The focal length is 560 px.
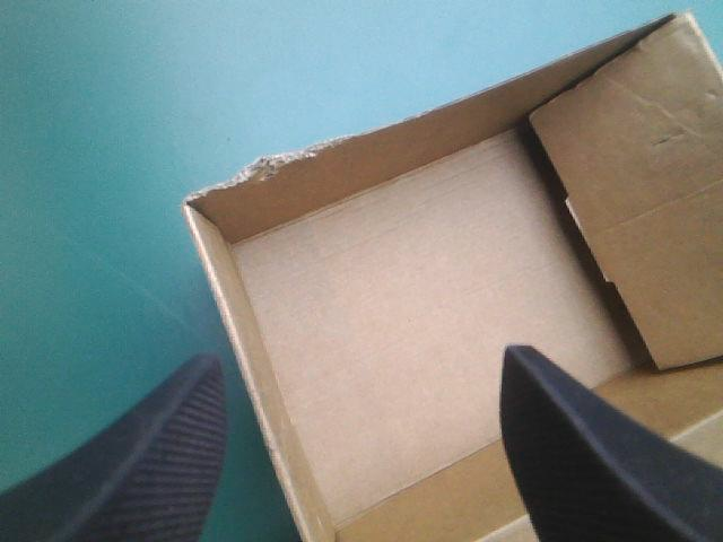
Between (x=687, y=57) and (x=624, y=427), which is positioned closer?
(x=624, y=427)

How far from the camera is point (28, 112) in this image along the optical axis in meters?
0.366

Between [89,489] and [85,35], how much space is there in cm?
38.4

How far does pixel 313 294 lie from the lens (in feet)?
1.154

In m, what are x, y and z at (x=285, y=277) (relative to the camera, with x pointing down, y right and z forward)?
(0.022, -0.045, 0.353)

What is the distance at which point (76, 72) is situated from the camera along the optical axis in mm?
374

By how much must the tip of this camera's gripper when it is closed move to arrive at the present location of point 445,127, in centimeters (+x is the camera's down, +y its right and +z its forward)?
(-9.6, 4.7, 18.9)

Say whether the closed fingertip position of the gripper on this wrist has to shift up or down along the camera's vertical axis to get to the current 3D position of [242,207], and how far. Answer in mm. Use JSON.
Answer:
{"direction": "up", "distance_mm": 50}

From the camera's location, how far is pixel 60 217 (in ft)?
1.155

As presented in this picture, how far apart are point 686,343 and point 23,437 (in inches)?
15.13

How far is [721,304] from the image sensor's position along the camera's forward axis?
0.305 m

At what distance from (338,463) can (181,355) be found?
11.4 centimetres

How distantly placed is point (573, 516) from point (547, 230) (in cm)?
30.4

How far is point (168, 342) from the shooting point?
340 millimetres

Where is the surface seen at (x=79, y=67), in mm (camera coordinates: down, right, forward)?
(-117, -184, 375)

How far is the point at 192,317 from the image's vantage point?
1.128ft

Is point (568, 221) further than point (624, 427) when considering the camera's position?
Yes

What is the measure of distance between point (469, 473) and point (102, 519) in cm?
27.6

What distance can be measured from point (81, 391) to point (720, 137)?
37.8 cm

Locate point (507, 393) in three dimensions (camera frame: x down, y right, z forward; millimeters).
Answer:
(30, 30, 113)

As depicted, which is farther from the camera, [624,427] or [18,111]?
[18,111]

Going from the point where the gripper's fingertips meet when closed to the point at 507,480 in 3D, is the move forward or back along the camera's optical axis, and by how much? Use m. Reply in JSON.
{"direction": "forward", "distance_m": 0.159}

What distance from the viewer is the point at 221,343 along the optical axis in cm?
34.2

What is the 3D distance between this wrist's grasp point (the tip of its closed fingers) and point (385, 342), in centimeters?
23.0

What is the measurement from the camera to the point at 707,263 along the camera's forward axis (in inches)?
12.04
